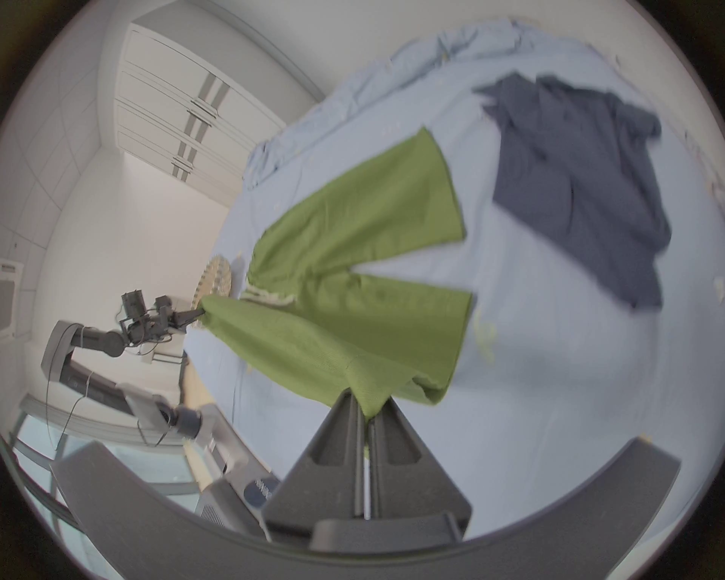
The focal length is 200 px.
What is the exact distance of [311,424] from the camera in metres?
0.24

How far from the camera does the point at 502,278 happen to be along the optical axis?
17.0cm

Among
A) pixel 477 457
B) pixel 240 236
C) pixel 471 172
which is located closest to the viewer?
pixel 477 457

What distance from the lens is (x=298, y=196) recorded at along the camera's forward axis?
489mm

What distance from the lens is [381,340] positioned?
218 millimetres

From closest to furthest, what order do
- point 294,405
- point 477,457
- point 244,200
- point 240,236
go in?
point 477,457 → point 294,405 → point 240,236 → point 244,200

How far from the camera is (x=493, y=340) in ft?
0.52

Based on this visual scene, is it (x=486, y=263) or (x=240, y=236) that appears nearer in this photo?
(x=486, y=263)

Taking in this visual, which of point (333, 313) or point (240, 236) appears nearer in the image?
point (333, 313)

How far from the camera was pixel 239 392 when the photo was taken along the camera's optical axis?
0.37m

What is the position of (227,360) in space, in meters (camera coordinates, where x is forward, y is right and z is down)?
(0.452, -0.366, 0.190)

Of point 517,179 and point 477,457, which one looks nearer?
point 477,457

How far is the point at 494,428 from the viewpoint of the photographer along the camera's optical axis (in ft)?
0.43

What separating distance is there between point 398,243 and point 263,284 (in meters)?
0.32

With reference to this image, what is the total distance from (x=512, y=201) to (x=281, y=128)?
4.896ft

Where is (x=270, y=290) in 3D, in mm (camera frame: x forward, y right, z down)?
(385, -191, -1)

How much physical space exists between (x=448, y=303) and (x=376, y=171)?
0.853 ft

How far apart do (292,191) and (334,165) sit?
17.1 cm

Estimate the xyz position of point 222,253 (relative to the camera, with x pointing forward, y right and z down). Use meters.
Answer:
(0.825, -0.684, -0.182)

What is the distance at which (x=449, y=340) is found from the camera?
0.18 metres

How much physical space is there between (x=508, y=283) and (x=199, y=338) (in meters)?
1.04

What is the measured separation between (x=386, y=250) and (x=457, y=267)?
0.10m

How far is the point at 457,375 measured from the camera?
0.17 metres
